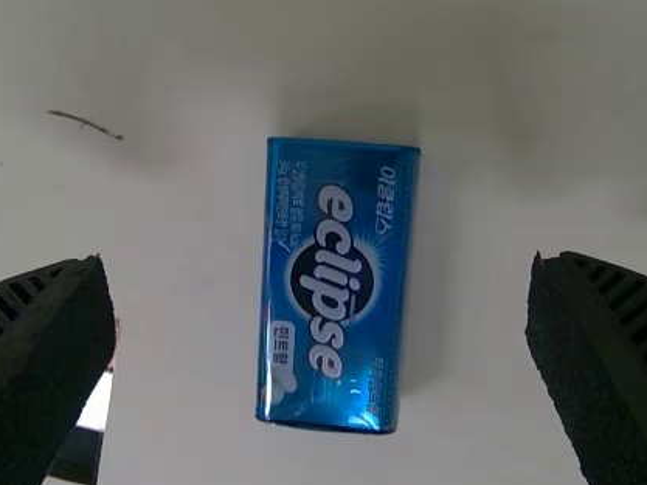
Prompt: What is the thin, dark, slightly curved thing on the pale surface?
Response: A dark mark or thin strand

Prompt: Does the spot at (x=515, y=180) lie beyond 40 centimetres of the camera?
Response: No

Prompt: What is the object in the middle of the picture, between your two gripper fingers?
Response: A tin of Eclipse mints

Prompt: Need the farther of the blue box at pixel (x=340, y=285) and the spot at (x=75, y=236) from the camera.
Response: spot at (x=75, y=236)

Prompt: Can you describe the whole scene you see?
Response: A shiny blue Eclipse tin with Korean writing lies on a pale surface, between the two dark fingers of my gripper. There is a thin dark mark on the surface at the upper left. Part of something black and white shows at the lower left edge, beside the left finger.

